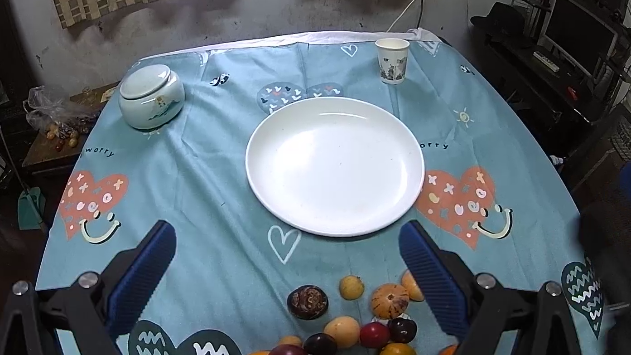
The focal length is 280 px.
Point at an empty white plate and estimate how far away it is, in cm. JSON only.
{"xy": [334, 166], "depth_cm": 40.2}
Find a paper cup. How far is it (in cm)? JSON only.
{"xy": [391, 60], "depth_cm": 51.0}
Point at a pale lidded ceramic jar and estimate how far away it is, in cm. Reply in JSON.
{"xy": [151, 97], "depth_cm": 45.2}
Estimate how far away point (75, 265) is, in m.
0.291
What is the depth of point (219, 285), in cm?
29.1
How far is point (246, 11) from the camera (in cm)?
107.1
